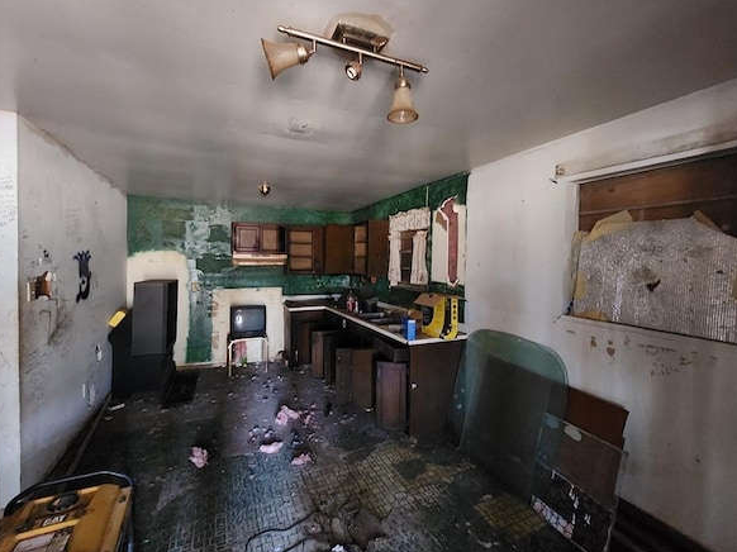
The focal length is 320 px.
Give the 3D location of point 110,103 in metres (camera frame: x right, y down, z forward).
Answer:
(-1.35, -0.91, 1.67)

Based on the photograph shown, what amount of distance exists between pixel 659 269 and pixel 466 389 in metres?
1.65

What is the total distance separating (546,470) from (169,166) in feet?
12.1

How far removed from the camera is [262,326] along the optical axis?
455cm

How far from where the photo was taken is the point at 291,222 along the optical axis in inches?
200

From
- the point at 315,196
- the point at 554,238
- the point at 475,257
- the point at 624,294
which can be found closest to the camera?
the point at 624,294

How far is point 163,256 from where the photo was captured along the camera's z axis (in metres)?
4.41

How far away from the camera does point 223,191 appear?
12.8ft

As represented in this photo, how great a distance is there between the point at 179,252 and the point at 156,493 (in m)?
3.20

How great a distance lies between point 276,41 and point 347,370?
2.90 meters

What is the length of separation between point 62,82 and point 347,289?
4.22 meters

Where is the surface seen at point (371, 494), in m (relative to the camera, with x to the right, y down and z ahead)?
(0.02, 1.41, 2.12)

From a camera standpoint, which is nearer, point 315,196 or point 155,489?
point 155,489

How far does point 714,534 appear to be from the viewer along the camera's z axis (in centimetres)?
151

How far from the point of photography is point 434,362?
283cm

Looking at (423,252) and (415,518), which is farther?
(423,252)

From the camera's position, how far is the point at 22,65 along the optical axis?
4.38ft

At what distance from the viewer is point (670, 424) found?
1658mm

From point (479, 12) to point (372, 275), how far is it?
3.45 meters

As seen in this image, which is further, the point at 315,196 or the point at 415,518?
the point at 315,196

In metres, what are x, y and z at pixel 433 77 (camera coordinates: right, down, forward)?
(0.29, -0.87, 1.39)

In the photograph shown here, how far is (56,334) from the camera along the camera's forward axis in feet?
7.67

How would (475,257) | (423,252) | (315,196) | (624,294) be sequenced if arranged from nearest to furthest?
(624,294)
(475,257)
(423,252)
(315,196)
